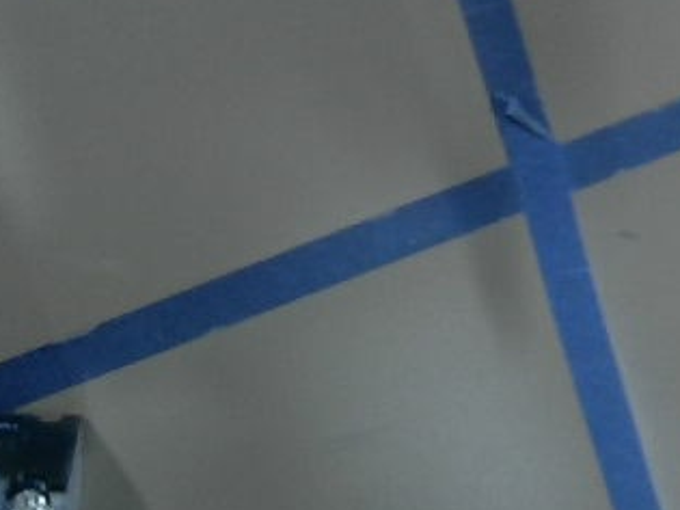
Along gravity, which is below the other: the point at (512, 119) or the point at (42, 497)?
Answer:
The point at (512, 119)
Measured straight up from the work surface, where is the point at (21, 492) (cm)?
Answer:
3.4cm
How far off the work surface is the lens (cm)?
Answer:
19.1cm
